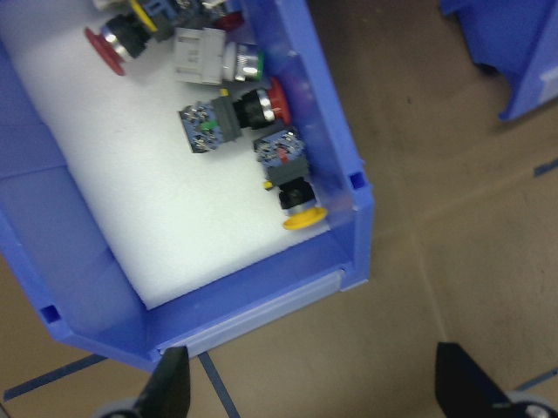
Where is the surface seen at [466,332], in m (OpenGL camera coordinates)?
(0.194, -0.131, -0.426)

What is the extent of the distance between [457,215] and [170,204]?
0.895ft

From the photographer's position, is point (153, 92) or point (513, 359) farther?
point (513, 359)

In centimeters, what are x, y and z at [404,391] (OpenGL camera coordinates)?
(13.0, -19.5, -42.8)

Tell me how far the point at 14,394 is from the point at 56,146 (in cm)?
23.6

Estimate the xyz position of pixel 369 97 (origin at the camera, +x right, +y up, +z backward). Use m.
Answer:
(0.077, 0.099, -0.359)

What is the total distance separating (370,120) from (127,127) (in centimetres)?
20.8

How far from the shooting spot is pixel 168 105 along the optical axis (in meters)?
0.327

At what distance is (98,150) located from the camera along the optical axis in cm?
32.4

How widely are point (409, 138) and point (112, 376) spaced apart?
35.5cm

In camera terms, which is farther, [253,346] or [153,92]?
[253,346]

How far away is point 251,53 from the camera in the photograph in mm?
286

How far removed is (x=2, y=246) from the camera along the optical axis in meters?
0.229

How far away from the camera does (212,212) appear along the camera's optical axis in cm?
35.2

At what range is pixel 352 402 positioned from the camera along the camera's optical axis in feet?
1.402

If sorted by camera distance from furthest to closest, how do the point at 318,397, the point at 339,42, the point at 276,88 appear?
the point at 318,397, the point at 339,42, the point at 276,88

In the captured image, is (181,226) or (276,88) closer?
(276,88)

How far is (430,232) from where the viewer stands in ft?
1.304

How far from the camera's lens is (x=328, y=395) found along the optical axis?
1.389 feet

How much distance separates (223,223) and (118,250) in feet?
0.301

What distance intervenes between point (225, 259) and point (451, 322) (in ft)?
0.811

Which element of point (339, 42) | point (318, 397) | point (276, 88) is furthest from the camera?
point (318, 397)

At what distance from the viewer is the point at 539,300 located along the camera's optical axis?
1.393 ft
